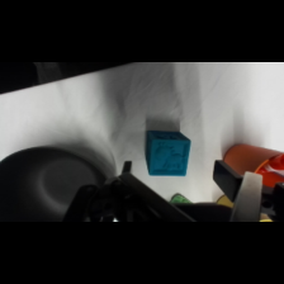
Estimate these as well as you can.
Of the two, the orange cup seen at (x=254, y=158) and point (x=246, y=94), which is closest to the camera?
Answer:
the orange cup seen at (x=254, y=158)
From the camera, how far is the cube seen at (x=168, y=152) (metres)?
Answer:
0.216 metres
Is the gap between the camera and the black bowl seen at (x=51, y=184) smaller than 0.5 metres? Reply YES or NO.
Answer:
YES
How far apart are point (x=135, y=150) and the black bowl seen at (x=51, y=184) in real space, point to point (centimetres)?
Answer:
15.9 centimetres
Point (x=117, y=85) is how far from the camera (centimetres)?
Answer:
23.7 centimetres
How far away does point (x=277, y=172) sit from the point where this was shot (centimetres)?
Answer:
23.7 centimetres
